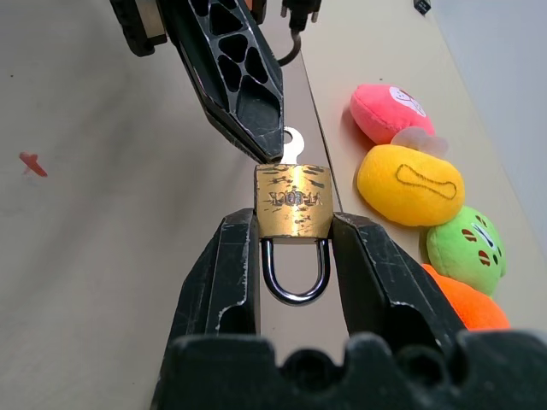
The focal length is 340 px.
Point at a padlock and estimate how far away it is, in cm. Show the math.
Position in the image: (293, 194)
Endpoints: (294, 165), (294, 304)
Size in pixels = 304 - 165 = 139 px
Physical size: about 4.5 cm
Distance from the camera = focal length * physical size / size in pixels = 340 * 4.5 / 139 = 11.0 cm
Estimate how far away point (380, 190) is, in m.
0.295
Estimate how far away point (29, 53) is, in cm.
19.3
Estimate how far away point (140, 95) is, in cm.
22.6
